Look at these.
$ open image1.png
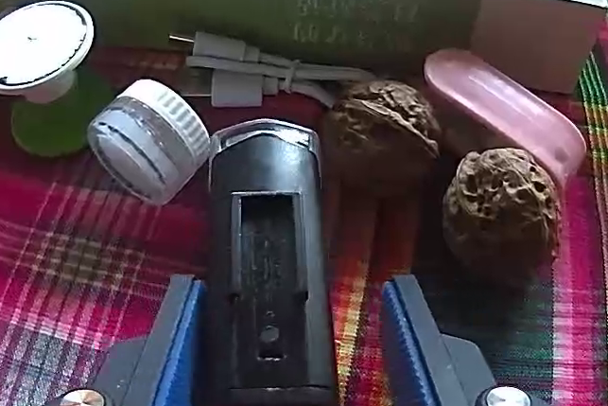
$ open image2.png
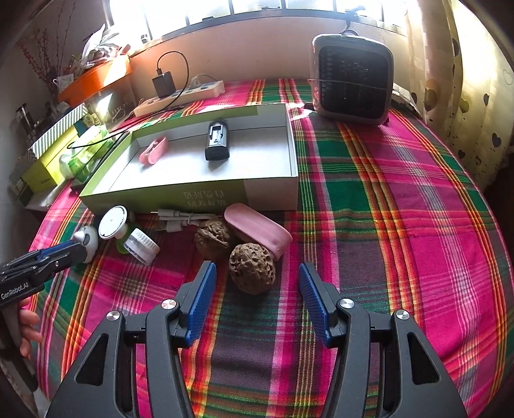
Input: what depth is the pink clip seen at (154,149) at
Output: 8.8 in
